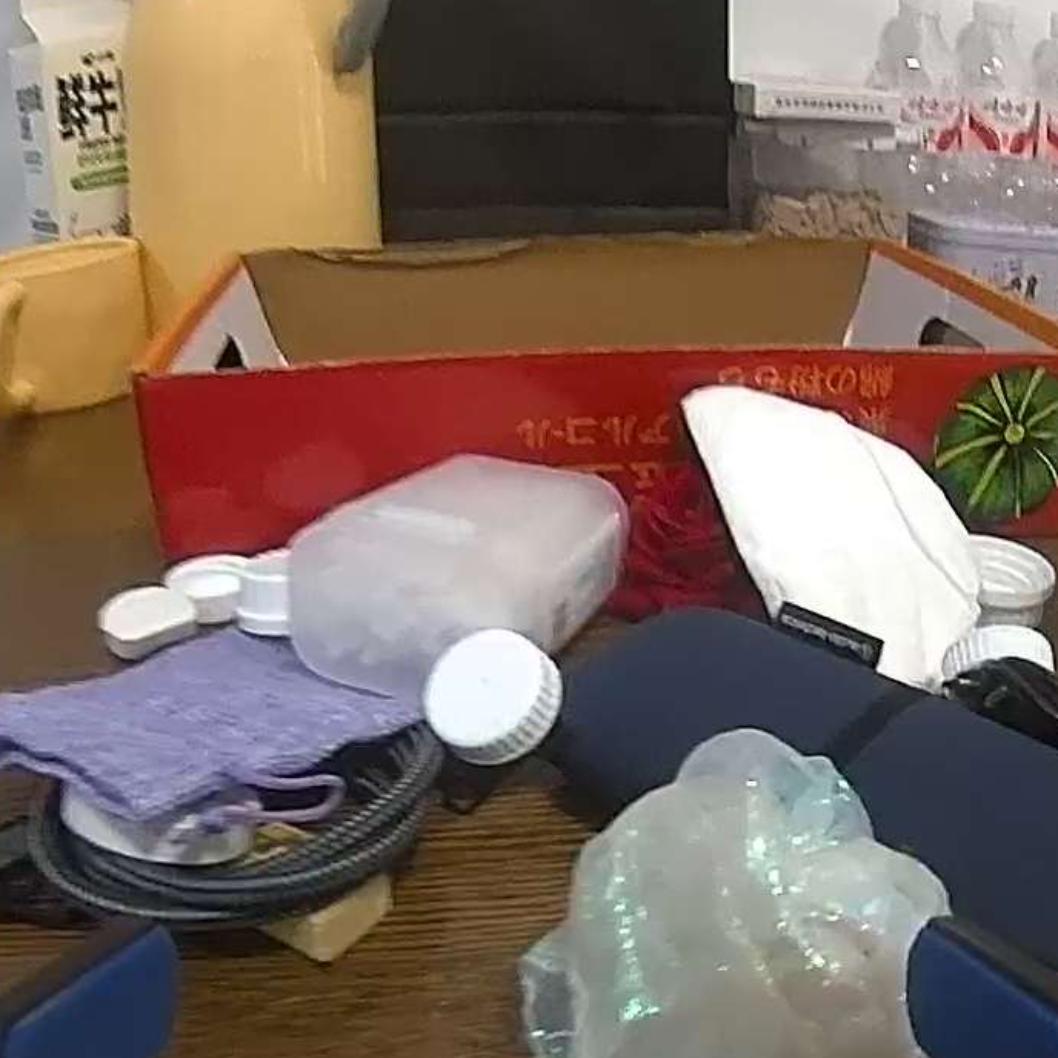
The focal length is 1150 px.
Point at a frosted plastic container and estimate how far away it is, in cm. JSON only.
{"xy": [479, 543], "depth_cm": 28.3}
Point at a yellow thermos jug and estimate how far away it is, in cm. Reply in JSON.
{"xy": [248, 37], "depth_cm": 50.8}
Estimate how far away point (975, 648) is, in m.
0.28
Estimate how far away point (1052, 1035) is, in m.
0.10
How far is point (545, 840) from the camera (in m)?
0.25
